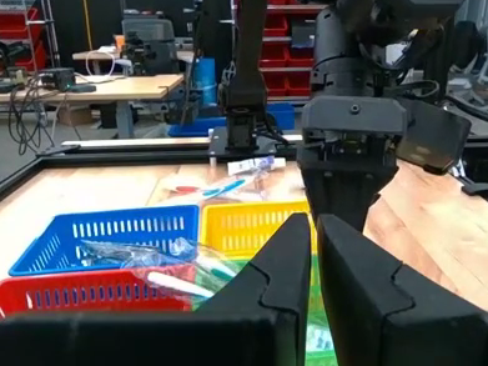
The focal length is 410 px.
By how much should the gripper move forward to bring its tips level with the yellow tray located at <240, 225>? 297 millimetres.
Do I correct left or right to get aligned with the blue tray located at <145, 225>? Left.
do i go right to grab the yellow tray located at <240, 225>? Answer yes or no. No.
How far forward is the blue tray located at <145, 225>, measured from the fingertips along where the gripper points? 281 millimetres.
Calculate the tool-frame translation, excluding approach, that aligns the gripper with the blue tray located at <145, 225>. 151 millimetres left; 148 millimetres down.
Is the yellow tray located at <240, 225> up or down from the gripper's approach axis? Down.
